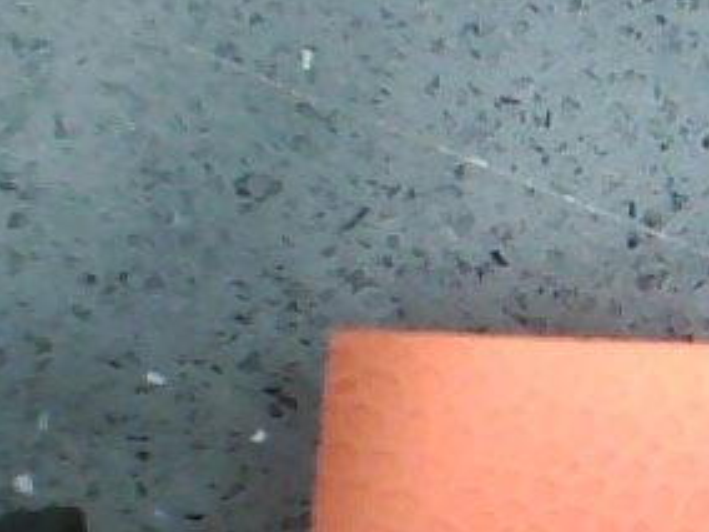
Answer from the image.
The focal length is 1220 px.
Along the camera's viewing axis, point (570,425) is 12.0 cm out.
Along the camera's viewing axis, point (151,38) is 20.3 cm out.
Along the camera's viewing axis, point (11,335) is 19.2 cm out.
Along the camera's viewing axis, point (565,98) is 19.5 cm out.
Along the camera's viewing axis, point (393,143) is 19.5 cm out.
